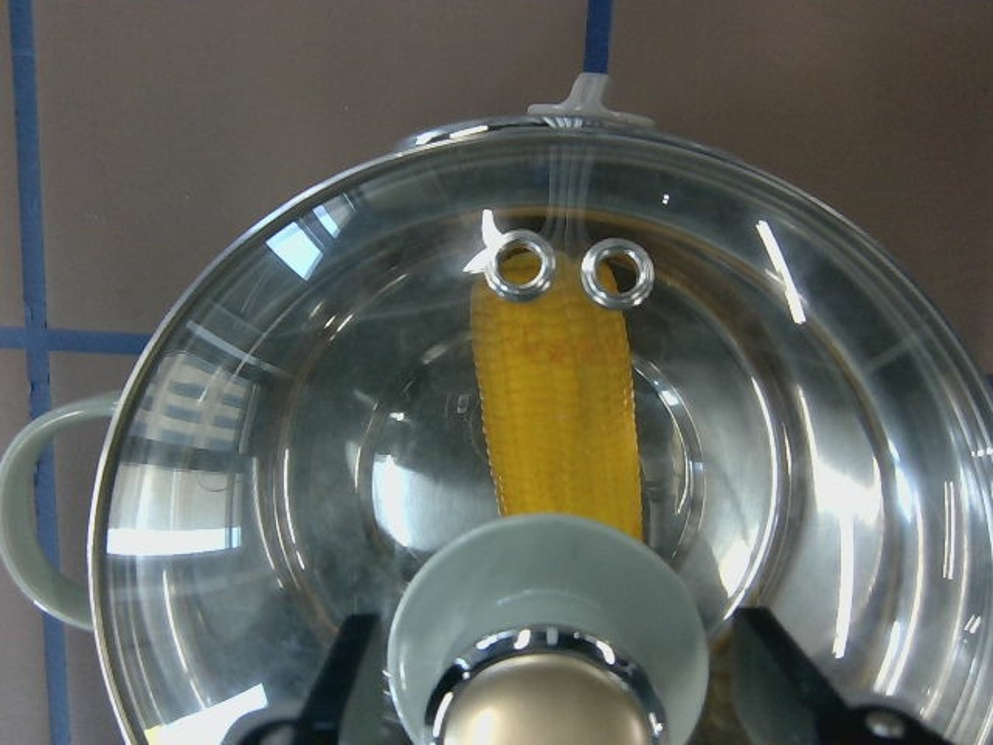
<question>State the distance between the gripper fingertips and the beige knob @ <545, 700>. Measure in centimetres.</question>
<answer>The straight-line distance between the gripper tips and the beige knob @ <545, 700> is 3.2 cm.</answer>
